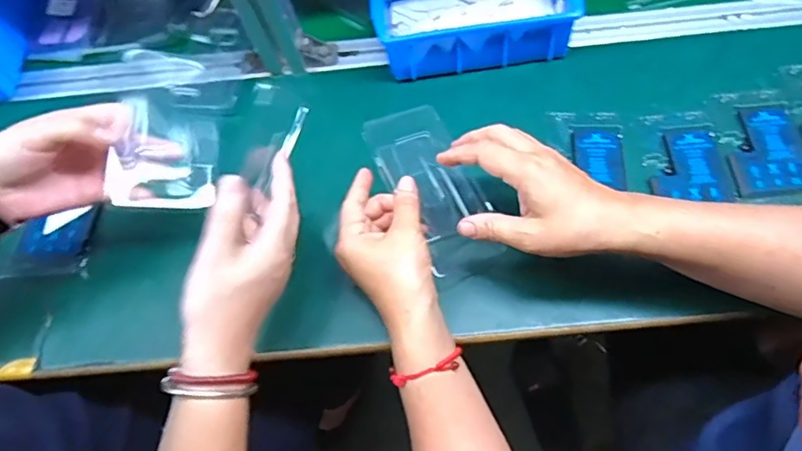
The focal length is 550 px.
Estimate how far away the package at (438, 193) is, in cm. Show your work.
Opposite edges: (385, 116), (475, 273)
Real size ≈ 16.3 cm
Size in pixels = √((475 − 385)² + (273 − 116)²) = 181 px
Distance = focal length × real size ÷ size in pixels = 550 × 16.3 ÷ 181 = 49.5 cm
